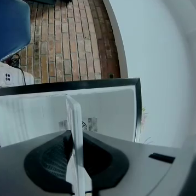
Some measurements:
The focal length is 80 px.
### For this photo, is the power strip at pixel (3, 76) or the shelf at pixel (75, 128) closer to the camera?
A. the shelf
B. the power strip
A.

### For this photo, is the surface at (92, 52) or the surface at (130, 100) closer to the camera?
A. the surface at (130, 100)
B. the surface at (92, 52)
A.

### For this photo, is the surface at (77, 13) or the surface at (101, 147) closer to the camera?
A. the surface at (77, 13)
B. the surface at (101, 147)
B.

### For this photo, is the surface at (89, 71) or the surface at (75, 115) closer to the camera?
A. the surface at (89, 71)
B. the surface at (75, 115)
B.

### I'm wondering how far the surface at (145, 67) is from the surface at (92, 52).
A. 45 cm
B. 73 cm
A.

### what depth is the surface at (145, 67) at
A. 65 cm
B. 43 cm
A.

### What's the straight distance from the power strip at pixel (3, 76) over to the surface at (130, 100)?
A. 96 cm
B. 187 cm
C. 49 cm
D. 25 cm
C.

